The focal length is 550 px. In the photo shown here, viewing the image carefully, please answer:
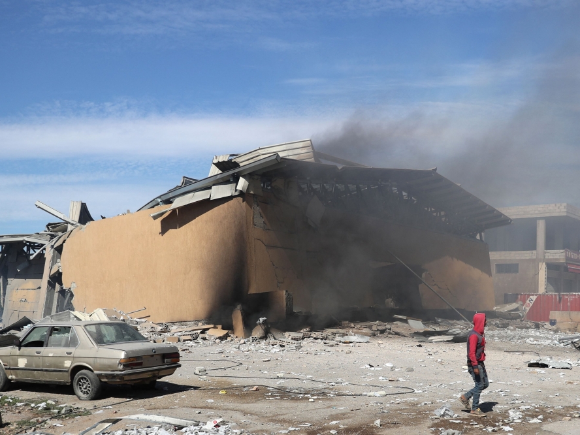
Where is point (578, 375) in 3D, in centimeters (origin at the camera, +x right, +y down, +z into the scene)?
(538, 294, 1029)

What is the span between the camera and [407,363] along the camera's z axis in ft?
39.9

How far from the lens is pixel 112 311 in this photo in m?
19.4

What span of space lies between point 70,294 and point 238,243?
31.0 feet

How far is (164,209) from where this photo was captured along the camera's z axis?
17399 mm

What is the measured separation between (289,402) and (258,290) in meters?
9.33

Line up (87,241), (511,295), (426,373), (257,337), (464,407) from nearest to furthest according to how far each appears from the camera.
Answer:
(464,407), (426,373), (257,337), (87,241), (511,295)

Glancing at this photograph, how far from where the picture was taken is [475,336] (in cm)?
688

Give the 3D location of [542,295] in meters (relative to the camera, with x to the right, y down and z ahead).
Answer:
(16.48, 5.10, 36.03)

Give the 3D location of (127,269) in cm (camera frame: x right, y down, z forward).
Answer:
(-562, 179, 1911)

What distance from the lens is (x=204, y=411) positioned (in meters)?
7.24

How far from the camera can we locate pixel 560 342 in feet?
57.6

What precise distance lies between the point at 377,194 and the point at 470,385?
15296 millimetres

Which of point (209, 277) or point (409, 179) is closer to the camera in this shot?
point (209, 277)

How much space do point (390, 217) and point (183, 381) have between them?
53.8ft

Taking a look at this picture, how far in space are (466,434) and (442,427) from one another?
14.9 inches

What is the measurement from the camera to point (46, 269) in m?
23.0

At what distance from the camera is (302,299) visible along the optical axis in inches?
749

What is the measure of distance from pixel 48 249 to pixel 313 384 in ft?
56.9

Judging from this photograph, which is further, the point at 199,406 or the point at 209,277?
the point at 209,277

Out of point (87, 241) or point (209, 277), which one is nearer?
point (209, 277)

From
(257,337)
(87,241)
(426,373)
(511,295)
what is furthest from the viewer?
(511,295)

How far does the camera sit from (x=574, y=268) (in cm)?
5219
